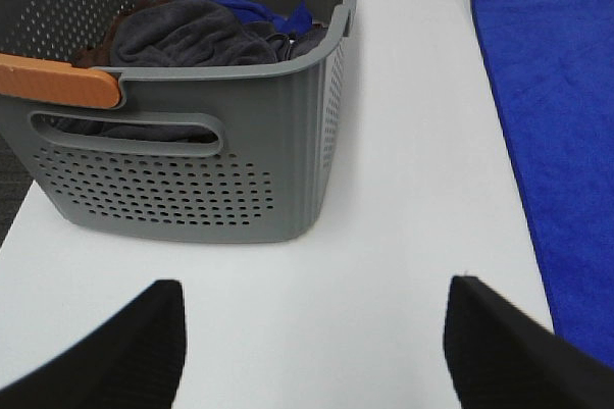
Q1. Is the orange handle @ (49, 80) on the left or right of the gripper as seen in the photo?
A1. The answer is left.

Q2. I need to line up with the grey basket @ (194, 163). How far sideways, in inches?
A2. Maybe 3.0 in left.

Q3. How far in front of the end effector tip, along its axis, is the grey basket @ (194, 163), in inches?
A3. 8.5 in ahead.

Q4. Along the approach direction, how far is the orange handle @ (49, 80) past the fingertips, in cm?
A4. Still 17.7 cm.

